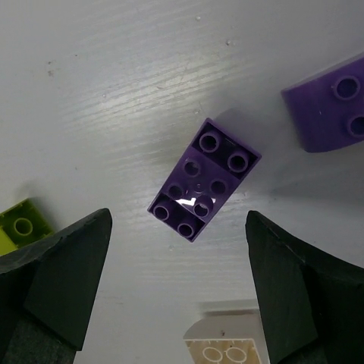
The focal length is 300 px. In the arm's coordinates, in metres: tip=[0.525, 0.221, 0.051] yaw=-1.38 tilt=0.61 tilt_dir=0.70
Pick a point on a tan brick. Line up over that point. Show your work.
Tan brick: at (231, 349)
Where the gripper would land: (183, 210)
Gap right in the picture ≈ 0.029 m
Gap up in the picture ≈ -0.093 m
Picture right, in the arm's axes = (cos(yaw), sin(yaw)) = (cos(-1.38), sin(-1.38)) = (0.190, -0.982)
Picture up, in the arm's axes = (-sin(yaw), cos(yaw)) = (0.982, 0.190)
Move = gap right · picture right + gap up · picture up = 0.029 · (0.190, -0.982) + (-0.093) · (0.982, 0.190) = (-0.086, -0.046) m
Target = tip + move = (0.525, 0.221) + (-0.086, -0.046) = (0.439, 0.175) m
Length of the move = √((-0.086)² + (-0.046)²) = 0.098 m
Lined up before moving (within 0.02 m)? 0.098 ≥ 0.02, so no
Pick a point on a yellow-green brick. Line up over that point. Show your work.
Yellow-green brick: at (14, 226)
Where the gripper would land: (183, 210)
Gap right in the picture ≈ -0.119 m
Gap up in the picture ≈ -0.028 m
Picture right, in the arm's axes = (cos(yaw), sin(yaw)) = (cos(-1.38), sin(-1.38)) = (0.190, -0.982)
Picture up, in the arm's axes = (-sin(yaw), cos(yaw)) = (0.982, 0.190)
Move = gap right · picture right + gap up · picture up = -0.119 · (0.190, -0.982) + (-0.028) · (0.982, 0.190) = (-0.050, 0.112) m
Target = tip + move = (0.525, 0.221) + (-0.050, 0.112) = (0.475, 0.333) m
Length of the move = √((-0.050)² + 0.112²) = 0.123 m
Lined up before moving (within 0.02 m)? 0.123 ≥ 0.02, so no
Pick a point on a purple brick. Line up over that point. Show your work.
Purple brick: at (203, 180)
Where the gripper would land: (183, 210)
Gap right in the picture ≈ 0.011 m
Gap up in the picture ≈ 0.018 m
Picture right, in the arm's axes = (cos(yaw), sin(yaw)) = (cos(-1.38), sin(-1.38)) = (0.190, -0.982)
Picture up, in the arm's axes = (-sin(yaw), cos(yaw)) = (0.982, 0.190)
Move = gap right · picture right + gap up · picture up = 0.011 · (0.190, -0.982) + 0.018 · (0.982, 0.190) = (0.020, -0.007) m
Target = tip + move = (0.525, 0.221) + (0.020, -0.007) = (0.545, 0.214) m
Length of the move = √(0.020² + (-0.007)²) = 0.021 m
Lined up before moving (within 0.02 m)? 0.021 ≥ 0.02, so no
